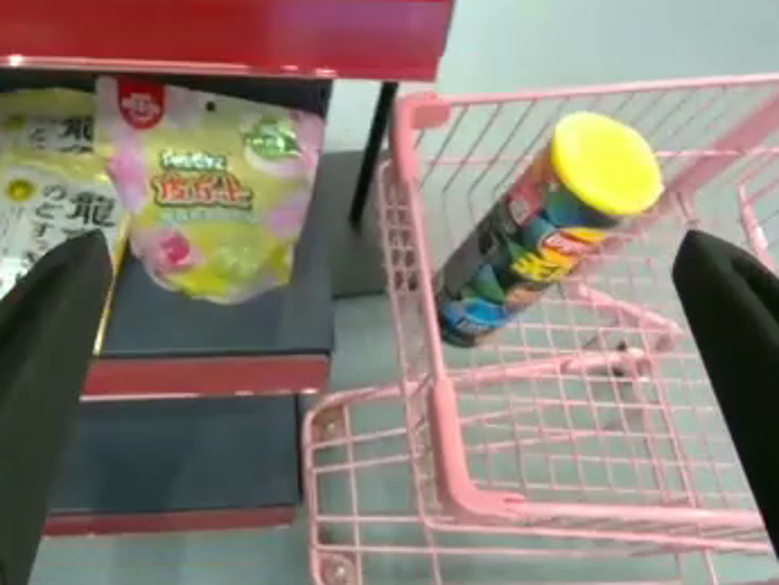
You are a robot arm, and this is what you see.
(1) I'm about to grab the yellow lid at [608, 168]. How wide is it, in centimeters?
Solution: 6.9
